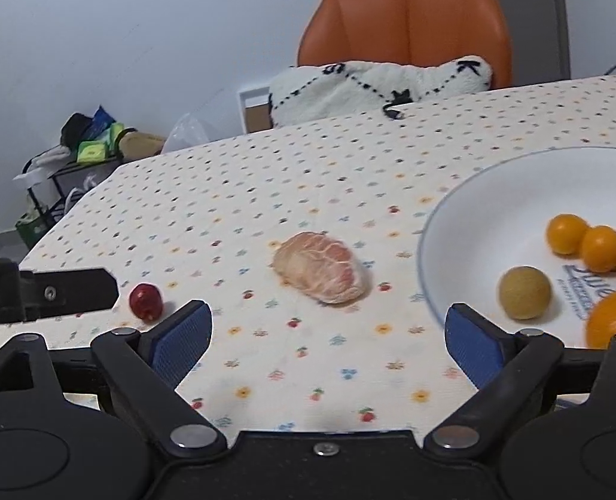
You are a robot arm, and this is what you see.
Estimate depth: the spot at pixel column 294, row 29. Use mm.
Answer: Somewhere near 1583 millimeters.
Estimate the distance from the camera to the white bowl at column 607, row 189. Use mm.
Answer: Maybe 241 millimeters.
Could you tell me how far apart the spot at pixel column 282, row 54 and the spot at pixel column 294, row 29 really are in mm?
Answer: ~114 millimeters
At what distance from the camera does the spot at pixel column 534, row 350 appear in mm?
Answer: I'd say 82 millimeters.
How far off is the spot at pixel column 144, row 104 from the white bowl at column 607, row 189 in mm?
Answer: It's about 1917 millimeters.
